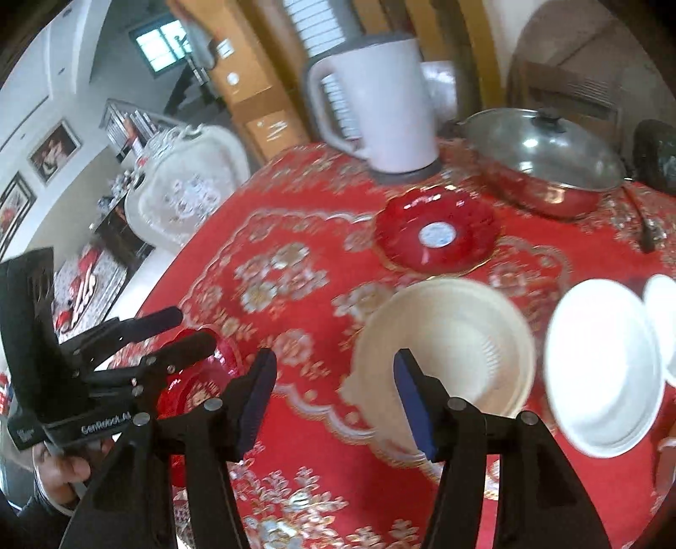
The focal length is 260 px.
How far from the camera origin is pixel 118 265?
7.774 ft

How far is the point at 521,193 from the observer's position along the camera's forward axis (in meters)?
0.253

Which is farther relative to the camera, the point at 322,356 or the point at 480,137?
the point at 480,137

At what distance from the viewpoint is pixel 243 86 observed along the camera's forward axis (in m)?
0.856

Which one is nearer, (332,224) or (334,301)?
(334,301)

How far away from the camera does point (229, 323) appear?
1.127 feet

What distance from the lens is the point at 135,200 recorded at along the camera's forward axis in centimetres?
66.1

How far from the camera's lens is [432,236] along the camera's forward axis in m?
0.308

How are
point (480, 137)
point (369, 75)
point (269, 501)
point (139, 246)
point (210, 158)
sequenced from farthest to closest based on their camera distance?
1. point (139, 246)
2. point (210, 158)
3. point (480, 137)
4. point (369, 75)
5. point (269, 501)

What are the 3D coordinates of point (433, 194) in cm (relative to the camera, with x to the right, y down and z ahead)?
(13.3, -12.5, 32.1)

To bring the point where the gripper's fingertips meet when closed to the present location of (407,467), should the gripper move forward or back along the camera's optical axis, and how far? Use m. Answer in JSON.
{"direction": "forward", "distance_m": 0.044}

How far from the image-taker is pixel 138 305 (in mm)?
2045

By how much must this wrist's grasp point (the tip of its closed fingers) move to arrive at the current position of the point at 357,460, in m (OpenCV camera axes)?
(0.018, 0.116, 0.062)

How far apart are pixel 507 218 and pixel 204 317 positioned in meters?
0.465

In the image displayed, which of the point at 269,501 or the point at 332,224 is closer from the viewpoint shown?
the point at 269,501

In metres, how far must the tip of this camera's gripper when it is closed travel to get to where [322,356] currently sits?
0.143

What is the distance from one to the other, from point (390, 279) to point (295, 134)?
1.007m

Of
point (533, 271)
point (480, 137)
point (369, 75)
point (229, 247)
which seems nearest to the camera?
point (533, 271)

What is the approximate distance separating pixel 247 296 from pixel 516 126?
51.6 cm

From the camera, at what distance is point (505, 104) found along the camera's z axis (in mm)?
576

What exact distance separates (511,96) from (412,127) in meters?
0.663

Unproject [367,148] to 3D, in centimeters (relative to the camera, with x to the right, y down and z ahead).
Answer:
(5.3, -22.8, 38.5)

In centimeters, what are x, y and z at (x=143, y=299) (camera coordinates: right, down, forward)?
(-189.9, 12.5, 207.1)

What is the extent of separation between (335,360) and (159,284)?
1.573ft

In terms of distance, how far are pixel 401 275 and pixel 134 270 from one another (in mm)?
3454

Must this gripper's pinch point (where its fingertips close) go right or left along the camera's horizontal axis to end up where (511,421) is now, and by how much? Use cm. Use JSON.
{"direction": "right", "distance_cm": 6.0}

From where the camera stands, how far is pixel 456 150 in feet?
1.342
